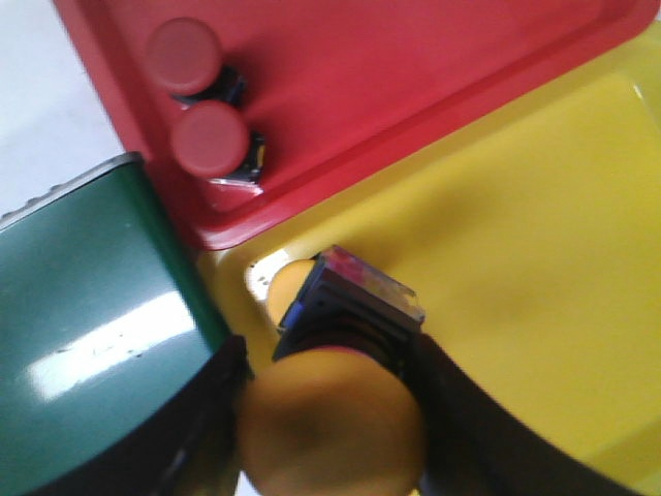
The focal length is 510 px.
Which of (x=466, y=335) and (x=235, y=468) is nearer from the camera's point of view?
(x=235, y=468)

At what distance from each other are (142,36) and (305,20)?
0.352 ft

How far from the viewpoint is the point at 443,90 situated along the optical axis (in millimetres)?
333

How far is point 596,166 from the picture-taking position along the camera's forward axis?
0.33 metres

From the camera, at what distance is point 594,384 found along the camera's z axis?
0.33 m

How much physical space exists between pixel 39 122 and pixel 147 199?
129 millimetres

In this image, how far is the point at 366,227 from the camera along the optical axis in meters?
0.33

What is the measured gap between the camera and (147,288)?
0.865 feet

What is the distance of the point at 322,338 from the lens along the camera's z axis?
113 millimetres

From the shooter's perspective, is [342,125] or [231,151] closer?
[231,151]

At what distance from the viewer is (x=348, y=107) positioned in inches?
13.15

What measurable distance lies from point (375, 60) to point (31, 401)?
0.920 feet

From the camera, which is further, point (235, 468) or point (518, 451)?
point (235, 468)

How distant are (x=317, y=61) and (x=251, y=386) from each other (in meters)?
0.28

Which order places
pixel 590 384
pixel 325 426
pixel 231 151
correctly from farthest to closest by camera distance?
pixel 590 384
pixel 231 151
pixel 325 426

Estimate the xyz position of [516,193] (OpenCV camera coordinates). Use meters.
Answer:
(0.124, -0.027, 0.333)

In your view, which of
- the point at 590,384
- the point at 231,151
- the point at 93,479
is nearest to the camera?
the point at 93,479

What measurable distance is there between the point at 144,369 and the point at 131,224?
7.5cm

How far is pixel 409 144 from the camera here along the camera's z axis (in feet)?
0.99

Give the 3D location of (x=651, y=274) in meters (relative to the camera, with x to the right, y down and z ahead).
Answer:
(0.209, 0.025, 0.331)

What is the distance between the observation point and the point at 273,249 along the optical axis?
0.33 m

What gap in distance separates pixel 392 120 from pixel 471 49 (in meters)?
0.07

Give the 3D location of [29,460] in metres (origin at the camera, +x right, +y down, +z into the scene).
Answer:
(-0.152, 0.115, 0.262)
